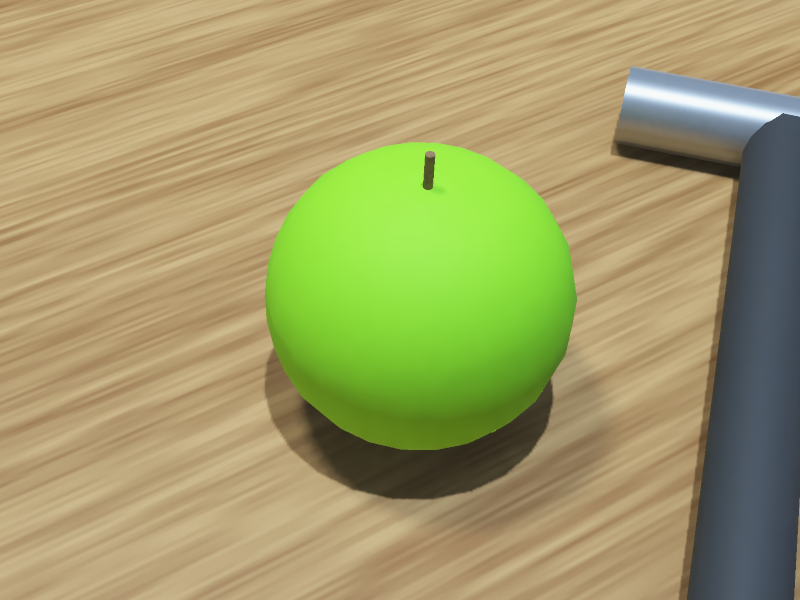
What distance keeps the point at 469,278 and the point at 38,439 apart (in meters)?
0.132

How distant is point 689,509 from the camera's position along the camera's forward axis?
33.4cm

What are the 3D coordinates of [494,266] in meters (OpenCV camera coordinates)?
(0.022, -0.008, 0.297)

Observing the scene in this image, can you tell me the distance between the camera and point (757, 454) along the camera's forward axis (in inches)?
12.44

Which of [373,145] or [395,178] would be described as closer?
[395,178]

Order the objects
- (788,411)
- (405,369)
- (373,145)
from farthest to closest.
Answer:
(373,145), (788,411), (405,369)

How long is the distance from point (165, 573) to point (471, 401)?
3.49 inches

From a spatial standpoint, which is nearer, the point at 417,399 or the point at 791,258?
the point at 417,399

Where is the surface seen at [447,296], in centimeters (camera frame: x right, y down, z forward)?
(1.1, -0.1, 29.3)

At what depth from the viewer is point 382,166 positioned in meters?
0.314

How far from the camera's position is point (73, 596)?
1.014ft

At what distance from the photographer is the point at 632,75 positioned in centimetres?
42.7

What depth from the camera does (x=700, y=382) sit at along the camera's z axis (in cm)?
36.6

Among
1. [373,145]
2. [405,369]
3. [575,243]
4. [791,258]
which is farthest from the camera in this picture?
[373,145]

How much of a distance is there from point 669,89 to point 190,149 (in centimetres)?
16.5

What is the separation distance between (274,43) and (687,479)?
237 mm

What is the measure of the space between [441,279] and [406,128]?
0.161 m

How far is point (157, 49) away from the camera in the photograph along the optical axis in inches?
18.61

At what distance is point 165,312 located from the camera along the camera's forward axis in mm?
378

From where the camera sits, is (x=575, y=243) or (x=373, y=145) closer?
(x=575, y=243)

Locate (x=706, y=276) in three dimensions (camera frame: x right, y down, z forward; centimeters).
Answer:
(9.7, -0.7, 39.7)

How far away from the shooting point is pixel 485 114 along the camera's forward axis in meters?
0.452

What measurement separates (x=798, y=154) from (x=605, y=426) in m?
0.119
